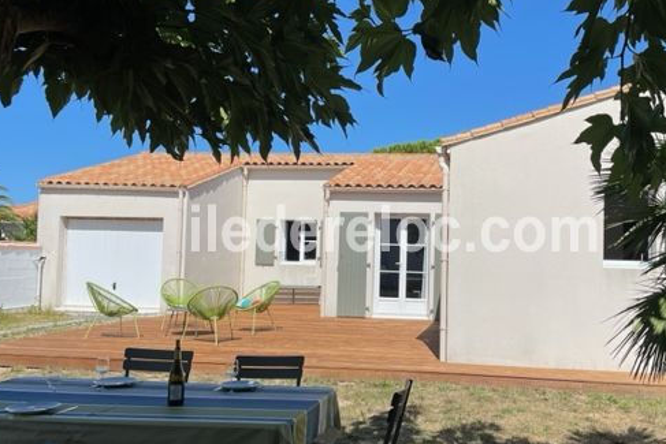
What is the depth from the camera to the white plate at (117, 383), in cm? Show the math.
Opposite edges: (93, 383), (135, 381)
True span parallel to the image plane ~ 30.0 cm
Span in pixels = sqrt((135 - 93)**2 + (383 - 381)**2) = 42 px
Focal length ~ 690 px
Distance = focal length * true span / span in pixels = 690 * 30.0 / 42 = 492.9 cm
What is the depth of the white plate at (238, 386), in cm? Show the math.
Opposite edges: (218, 385), (258, 385)
True span parallel to the image plane ~ 27.4 cm
Span in pixels = 258 - 218 = 40 px
Distance = focal length * true span / span in pixels = 690 * 27.4 / 40 = 472.6 cm
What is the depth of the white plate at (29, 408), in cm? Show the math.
Opposite edges: (3, 410), (60, 408)
True span parallel to the image plane ~ 32.8 cm
Span in pixels = sqrt((60 - 3)**2 + (410 - 408)**2) = 57 px
Distance = focal length * true span / span in pixels = 690 * 32.8 / 57 = 397.1 cm
